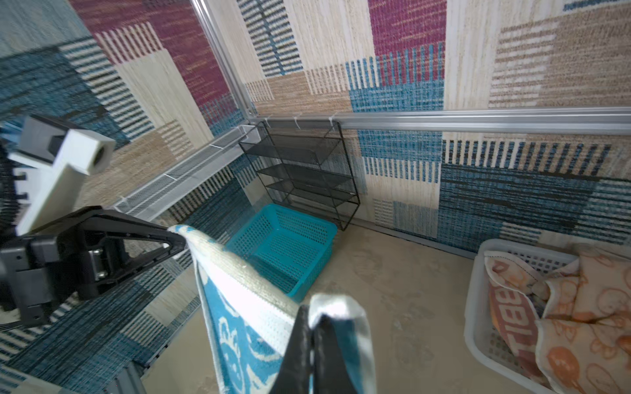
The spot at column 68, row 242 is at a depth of 17.8 cm.
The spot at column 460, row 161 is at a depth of 52.9 cm.
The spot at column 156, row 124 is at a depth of 64.0 cm.
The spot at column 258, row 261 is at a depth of 82.6 cm.
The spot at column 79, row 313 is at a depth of 57.0 cm.
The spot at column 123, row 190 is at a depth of 60.5 cm.
